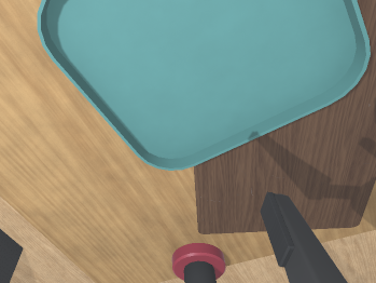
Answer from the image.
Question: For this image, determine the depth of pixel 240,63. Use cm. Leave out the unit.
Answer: 34.6

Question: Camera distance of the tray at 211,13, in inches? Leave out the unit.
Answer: 12.2

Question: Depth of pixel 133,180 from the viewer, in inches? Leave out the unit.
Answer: 17.7

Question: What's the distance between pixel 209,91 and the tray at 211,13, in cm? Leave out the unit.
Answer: 8.8

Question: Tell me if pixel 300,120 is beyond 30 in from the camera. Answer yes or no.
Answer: No

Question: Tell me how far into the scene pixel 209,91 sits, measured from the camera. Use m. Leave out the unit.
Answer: 0.364

